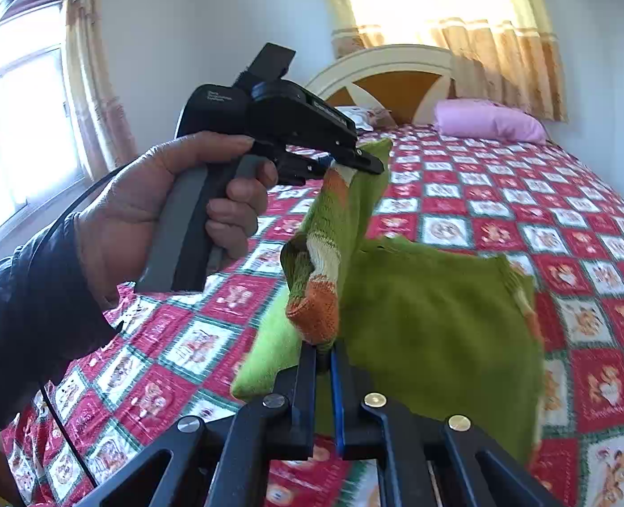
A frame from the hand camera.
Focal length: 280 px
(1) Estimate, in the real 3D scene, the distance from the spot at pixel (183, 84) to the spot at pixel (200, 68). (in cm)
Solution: 27.8 centimeters.
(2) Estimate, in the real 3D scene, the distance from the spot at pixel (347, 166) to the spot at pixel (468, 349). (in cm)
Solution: 18.5 centimeters.
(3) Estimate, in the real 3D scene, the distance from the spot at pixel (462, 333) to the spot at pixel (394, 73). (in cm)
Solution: 170.3 centimeters.
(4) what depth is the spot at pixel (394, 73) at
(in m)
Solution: 1.371 meters.
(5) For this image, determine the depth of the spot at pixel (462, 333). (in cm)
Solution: 20.6 centimeters.
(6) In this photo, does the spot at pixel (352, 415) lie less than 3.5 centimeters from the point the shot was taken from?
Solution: No.
